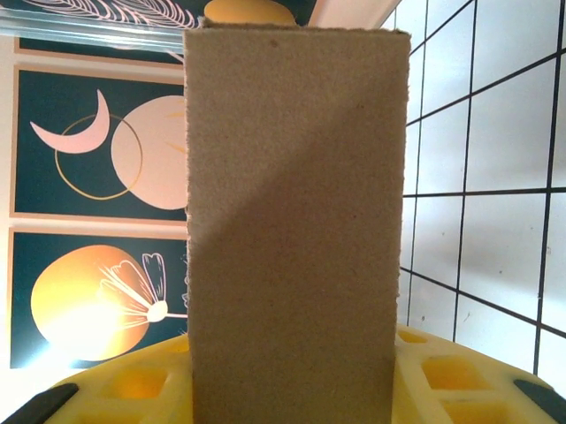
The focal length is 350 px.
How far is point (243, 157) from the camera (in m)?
0.064
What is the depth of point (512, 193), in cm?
29.0
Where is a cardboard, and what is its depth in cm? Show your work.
Position in the image: (295, 109)
Edges: (189, 224), (400, 224)
Span in the image = 400 - 189 = 211 px
True span ~ 4.0 cm
Distance from the camera = focal length * true span / span in the image = 350 * 4.0 / 211 = 6.6 cm
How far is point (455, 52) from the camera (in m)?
0.380
